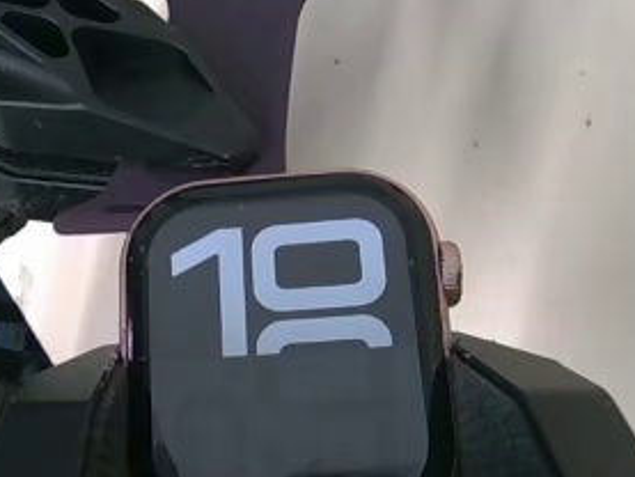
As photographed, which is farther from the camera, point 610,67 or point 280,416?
point 610,67

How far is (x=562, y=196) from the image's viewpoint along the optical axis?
0.175m

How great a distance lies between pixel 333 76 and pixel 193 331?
0.167 metres

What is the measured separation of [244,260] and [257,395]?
0.050 feet

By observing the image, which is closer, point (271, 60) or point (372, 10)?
point (271, 60)

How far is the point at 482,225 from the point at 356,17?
0.273 feet

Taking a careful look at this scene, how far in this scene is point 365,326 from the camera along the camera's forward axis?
0.094 m

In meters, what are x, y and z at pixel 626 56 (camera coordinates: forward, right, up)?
(0.167, 0.053, 0.032)

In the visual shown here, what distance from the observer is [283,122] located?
0.120 meters

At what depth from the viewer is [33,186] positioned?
0.378 feet

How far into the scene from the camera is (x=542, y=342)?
0.173 meters

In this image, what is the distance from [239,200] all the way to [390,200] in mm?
17

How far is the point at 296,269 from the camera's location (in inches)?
3.83

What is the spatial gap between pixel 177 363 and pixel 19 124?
36 millimetres

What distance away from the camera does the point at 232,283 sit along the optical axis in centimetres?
9.8

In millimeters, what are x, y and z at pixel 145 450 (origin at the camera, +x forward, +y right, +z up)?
(91, -18, -22)

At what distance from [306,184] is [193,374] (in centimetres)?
2.5

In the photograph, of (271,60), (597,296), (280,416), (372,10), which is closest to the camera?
(280,416)

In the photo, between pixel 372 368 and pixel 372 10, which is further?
pixel 372 10

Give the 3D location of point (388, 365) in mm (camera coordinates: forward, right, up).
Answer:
(94, 7, -13)

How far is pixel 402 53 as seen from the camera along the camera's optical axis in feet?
0.747

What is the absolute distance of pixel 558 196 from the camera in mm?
176

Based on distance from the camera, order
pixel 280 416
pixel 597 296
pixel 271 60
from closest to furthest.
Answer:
pixel 280 416 → pixel 271 60 → pixel 597 296
